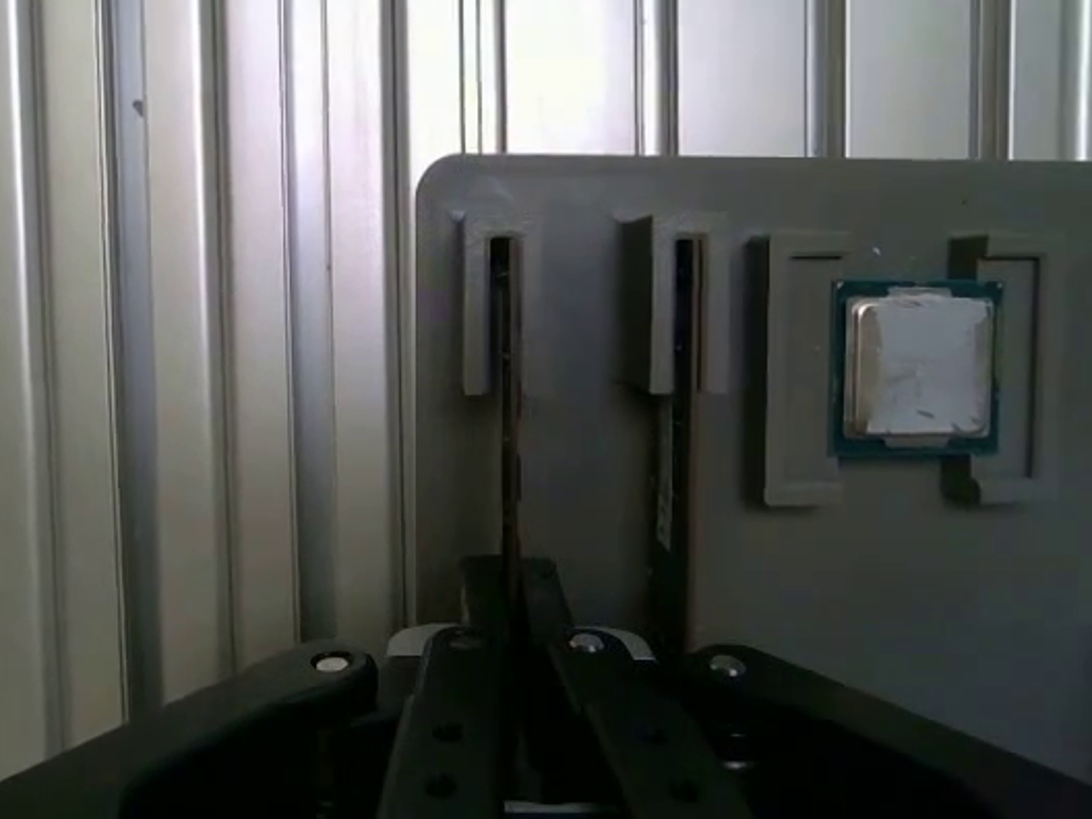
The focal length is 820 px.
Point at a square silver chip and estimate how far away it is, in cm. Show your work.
Location: (919, 344)
Endpoints: (917, 443), (922, 288)
Apparent size = √((922 - 917)² + (443 - 288)²) = 155 px
Physical size ≈ 3.2 cm
Distance = focal length · physical size / apparent size = 820 · 3.2 / 155 = 16.9 cm
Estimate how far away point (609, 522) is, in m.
0.18
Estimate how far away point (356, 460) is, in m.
0.18
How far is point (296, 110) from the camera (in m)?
0.18
